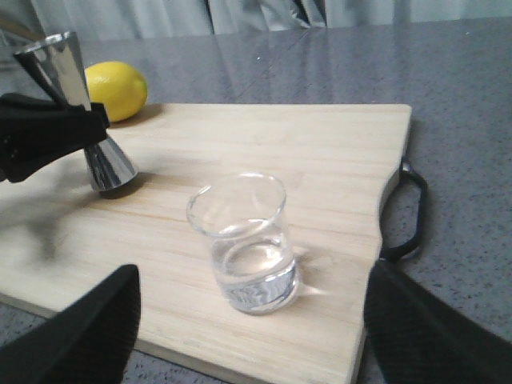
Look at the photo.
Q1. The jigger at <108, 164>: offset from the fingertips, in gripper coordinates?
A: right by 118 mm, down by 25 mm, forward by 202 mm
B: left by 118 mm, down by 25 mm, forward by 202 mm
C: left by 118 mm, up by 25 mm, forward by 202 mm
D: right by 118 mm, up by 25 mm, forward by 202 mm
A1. B: left by 118 mm, down by 25 mm, forward by 202 mm

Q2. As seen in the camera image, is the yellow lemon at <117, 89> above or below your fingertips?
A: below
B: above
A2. B: above

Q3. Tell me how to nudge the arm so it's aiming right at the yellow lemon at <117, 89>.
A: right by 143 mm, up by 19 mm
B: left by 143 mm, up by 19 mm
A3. B: left by 143 mm, up by 19 mm

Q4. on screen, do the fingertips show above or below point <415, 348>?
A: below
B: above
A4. B: above

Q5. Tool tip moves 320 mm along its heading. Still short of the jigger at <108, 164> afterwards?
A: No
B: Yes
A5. A: No

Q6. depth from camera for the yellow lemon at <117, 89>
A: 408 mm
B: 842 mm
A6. A: 408 mm

